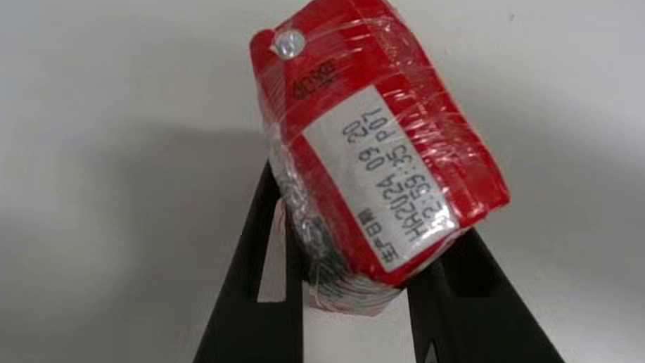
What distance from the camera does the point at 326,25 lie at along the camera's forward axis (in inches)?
3.14

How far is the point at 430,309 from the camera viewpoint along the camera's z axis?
0.261ft

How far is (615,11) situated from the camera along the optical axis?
8.08 inches

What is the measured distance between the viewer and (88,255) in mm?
140

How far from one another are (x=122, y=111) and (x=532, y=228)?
15.1 cm

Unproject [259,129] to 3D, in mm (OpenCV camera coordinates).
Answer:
(-23, -19, 162)

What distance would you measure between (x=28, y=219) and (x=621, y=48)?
9.49 inches

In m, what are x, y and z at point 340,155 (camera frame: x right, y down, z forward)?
(0.003, -0.004, 0.074)

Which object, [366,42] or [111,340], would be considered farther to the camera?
[111,340]

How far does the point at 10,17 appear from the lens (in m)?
0.164

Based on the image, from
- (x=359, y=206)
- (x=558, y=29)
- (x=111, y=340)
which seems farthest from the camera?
(x=558, y=29)

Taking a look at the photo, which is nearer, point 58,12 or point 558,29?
point 58,12

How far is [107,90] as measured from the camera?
16.0 cm

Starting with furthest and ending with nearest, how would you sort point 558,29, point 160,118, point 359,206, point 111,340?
point 558,29, point 160,118, point 111,340, point 359,206

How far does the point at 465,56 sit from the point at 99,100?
141 millimetres

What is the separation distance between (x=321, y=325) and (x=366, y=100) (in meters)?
0.089

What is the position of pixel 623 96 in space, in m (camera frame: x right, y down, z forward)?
(0.125, -0.036, 0.189)

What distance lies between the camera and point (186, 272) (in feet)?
0.466

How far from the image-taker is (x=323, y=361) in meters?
0.139

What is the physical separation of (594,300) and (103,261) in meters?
0.164

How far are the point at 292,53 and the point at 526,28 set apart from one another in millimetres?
154

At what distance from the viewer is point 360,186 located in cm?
7.3

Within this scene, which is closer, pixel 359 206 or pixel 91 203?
pixel 359 206
